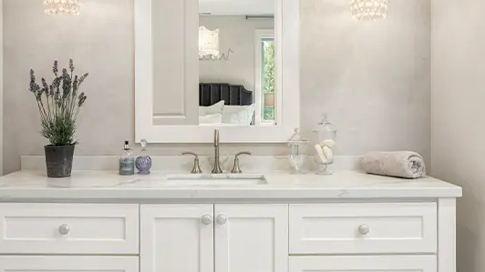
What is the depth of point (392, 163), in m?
2.387
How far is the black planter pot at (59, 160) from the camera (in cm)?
243.9
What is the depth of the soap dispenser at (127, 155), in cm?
258.2
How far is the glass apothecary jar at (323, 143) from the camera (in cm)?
262.7
